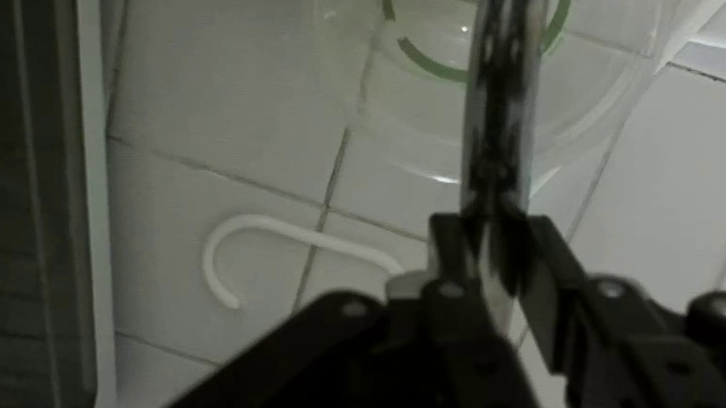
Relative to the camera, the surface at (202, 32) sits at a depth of 12.2in.
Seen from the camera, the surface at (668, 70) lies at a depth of 11.3in.
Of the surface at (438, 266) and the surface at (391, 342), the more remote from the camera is the surface at (438, 266).
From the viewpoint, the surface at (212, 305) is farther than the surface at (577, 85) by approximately 2.9in.
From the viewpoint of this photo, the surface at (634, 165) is 12.0in away.
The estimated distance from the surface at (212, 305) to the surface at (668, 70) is 9.9in.
